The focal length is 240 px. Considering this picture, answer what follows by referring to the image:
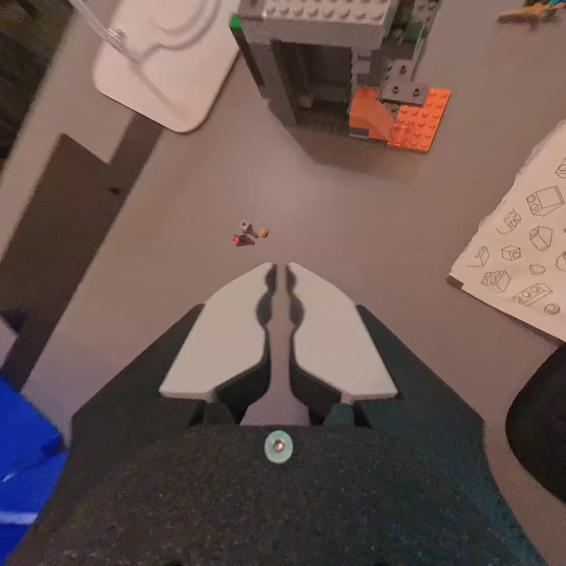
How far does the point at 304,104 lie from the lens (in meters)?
0.21

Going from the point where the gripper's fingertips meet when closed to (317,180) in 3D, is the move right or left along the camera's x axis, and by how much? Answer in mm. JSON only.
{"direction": "right", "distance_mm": 32}

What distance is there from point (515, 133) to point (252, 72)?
208 millimetres

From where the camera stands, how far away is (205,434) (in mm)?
50

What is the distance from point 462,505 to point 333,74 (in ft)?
0.79

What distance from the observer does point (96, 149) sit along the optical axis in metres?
0.28

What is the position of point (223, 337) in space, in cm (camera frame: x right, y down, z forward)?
(-2.0, 1.8, 7.9)

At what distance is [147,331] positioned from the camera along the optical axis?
261 millimetres

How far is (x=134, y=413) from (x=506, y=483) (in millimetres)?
265

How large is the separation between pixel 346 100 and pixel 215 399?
0.793ft

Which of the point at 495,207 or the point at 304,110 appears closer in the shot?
the point at 495,207

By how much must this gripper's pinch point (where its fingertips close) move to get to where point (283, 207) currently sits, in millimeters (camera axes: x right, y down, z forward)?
(2, -62, 80)

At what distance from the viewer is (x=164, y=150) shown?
0.845 feet

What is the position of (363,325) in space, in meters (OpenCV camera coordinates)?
(0.029, 0.015, 0.085)

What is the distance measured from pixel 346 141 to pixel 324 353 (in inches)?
8.02

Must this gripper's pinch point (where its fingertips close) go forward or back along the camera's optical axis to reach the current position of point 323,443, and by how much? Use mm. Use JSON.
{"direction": "back", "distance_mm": 94}

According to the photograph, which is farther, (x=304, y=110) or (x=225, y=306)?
(x=304, y=110)

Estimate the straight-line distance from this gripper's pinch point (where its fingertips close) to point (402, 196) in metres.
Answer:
0.13

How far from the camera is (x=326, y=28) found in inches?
4.81

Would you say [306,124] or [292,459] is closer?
[292,459]

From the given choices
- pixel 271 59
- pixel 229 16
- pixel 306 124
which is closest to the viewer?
pixel 271 59

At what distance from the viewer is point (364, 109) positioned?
0.574ft

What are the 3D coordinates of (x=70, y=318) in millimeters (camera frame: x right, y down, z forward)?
(-258, 44, 289)

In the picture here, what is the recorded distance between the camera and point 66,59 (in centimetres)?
29.5

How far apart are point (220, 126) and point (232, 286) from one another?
0.21m

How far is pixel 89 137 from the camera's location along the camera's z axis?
0.28 meters

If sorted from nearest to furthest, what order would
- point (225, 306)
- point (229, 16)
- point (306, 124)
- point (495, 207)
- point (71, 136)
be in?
point (225, 306)
point (495, 207)
point (306, 124)
point (229, 16)
point (71, 136)
